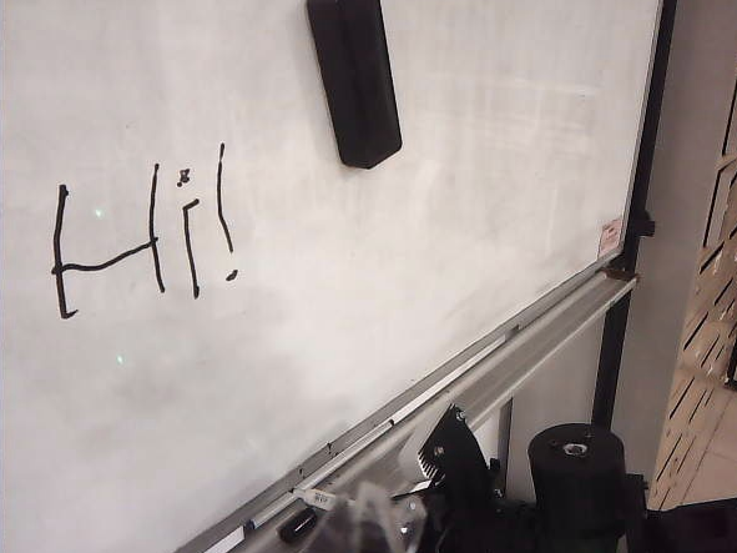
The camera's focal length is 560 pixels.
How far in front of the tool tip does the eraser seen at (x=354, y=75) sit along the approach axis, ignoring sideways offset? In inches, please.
14.4 in
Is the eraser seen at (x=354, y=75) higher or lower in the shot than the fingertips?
higher
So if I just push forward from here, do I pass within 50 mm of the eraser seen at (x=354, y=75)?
yes
